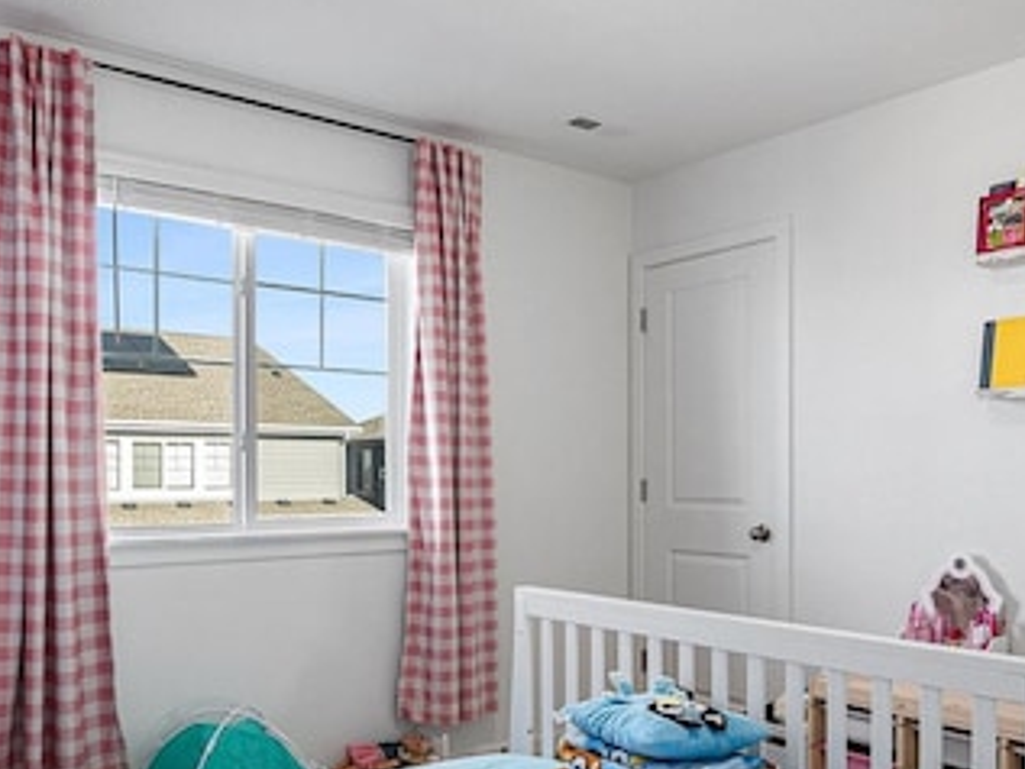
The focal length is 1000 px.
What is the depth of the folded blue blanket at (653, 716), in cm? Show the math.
Endpoints: (564, 722), (763, 722)
True size ≈ 37.5 cm
Size in pixels = 763 − 564 = 199 px
Distance = focal length × true size / size in pixels = 1000 × 37.5 / 199 = 188.4 cm
